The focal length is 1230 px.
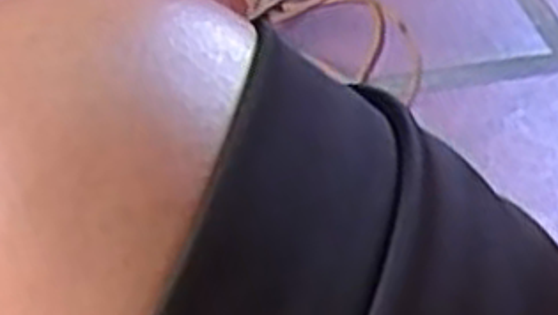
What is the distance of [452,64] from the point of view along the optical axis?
920mm

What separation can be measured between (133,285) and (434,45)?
0.731 m

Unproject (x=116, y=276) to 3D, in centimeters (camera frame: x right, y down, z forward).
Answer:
(-2.9, 2.1, 21.5)

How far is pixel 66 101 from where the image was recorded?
217 mm

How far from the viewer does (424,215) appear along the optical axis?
24.8 cm

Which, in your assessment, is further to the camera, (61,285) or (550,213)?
(550,213)

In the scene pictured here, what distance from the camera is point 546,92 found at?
35.86 inches

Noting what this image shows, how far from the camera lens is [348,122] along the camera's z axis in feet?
0.826

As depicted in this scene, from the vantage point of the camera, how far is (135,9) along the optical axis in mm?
237

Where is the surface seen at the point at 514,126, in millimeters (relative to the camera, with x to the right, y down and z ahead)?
(165, -22, 881)

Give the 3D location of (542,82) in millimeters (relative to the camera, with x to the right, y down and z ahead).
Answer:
(193, -55, 918)

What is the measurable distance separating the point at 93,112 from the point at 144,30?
2.3cm

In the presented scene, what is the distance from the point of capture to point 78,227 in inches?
8.41

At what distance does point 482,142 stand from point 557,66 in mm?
110

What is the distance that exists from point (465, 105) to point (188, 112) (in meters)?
0.682

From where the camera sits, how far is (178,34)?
0.235 meters

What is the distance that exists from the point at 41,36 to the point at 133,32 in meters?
0.017

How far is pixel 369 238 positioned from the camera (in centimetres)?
23.4

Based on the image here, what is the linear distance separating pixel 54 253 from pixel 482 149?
0.671 meters

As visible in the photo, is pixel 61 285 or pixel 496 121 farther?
pixel 496 121
